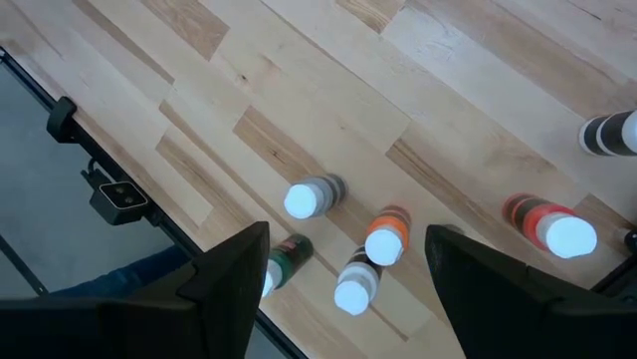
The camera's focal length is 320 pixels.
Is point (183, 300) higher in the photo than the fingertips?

no

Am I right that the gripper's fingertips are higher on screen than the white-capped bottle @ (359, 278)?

yes

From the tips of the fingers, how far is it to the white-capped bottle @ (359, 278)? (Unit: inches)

6.1

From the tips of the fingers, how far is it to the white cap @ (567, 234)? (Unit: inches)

6.8

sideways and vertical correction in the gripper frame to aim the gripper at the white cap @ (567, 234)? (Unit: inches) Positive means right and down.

5.7, 1.8

